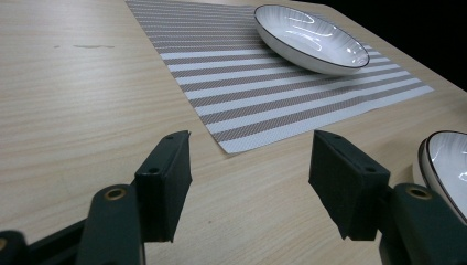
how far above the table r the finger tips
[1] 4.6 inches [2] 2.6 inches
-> 2
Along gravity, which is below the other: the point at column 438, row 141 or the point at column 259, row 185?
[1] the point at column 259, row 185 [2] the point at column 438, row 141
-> 1
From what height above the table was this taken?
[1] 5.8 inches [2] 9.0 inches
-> 1
